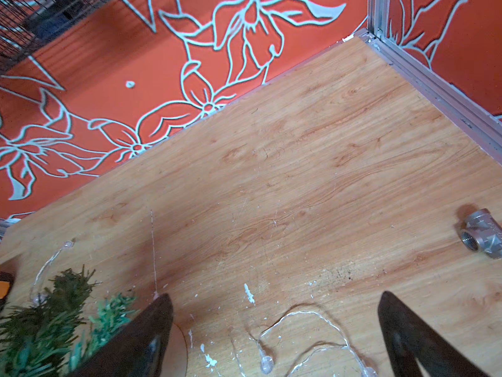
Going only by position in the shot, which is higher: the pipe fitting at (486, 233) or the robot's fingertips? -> The pipe fitting at (486, 233).
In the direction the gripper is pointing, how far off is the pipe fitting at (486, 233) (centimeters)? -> 12.0 cm.
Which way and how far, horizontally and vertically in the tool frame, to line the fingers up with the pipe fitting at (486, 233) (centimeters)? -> 22.5 cm right, then 5.9 cm down.
